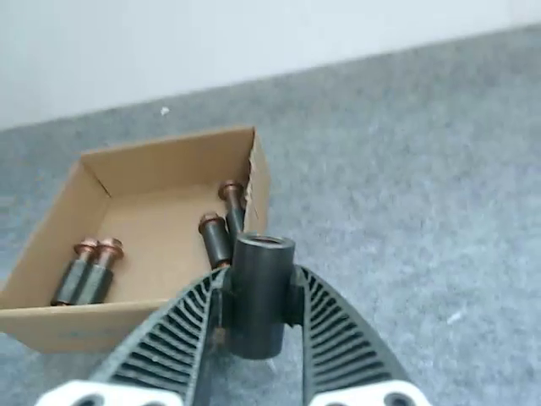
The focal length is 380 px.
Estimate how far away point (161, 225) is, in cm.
31.9
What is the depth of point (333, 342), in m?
0.090
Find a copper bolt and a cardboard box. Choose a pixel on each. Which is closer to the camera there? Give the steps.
Copper bolt: pixel (110, 247), depth ≈ 29.3 cm
Cardboard box: pixel (145, 194), depth ≈ 35.1 cm
Depths: 29.3 < 35.1
Closer: copper bolt
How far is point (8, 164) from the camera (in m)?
0.451
